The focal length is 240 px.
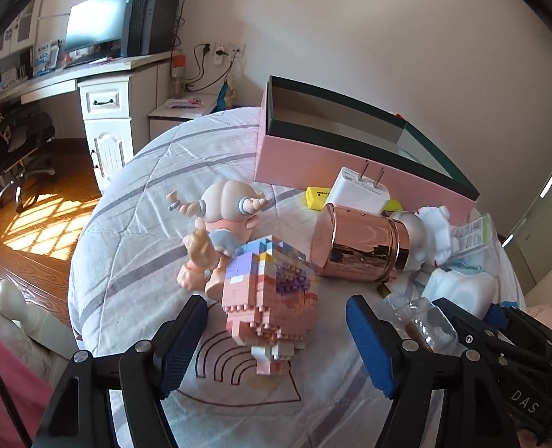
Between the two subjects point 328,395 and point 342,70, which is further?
point 342,70

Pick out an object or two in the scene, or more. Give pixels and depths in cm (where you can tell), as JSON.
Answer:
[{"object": "round table", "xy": [135, 230], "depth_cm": 13.6}, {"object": "white plug", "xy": [361, 191], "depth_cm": 15.2}, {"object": "pink doll", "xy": [219, 230]}, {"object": "blocky brick toy", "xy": [271, 291], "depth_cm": 9.1}, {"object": "shiny copper tin", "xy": [361, 249], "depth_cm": 12.6}]

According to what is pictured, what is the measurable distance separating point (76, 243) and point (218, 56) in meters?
1.225

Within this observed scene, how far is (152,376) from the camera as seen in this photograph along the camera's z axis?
56 mm

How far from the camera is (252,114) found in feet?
1.072

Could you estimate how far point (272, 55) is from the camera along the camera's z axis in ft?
3.505

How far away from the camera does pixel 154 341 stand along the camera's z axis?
0.229 feet

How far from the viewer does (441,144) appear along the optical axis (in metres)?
1.374

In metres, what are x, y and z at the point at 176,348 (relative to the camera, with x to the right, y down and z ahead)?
(-0.036, 0.045, 0.071)

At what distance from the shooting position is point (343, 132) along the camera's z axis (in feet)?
1.163

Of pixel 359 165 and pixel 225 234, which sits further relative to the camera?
pixel 359 165

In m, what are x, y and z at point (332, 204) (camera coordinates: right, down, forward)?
(0.033, -0.012, 0.138)

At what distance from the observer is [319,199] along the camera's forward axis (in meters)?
0.194

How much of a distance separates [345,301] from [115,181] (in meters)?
0.205

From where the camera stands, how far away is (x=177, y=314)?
0.347 feet

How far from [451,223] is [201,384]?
12.81 inches

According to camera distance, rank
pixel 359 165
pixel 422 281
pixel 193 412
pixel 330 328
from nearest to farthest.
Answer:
pixel 193 412
pixel 330 328
pixel 422 281
pixel 359 165

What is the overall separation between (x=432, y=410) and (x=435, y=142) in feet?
6.009
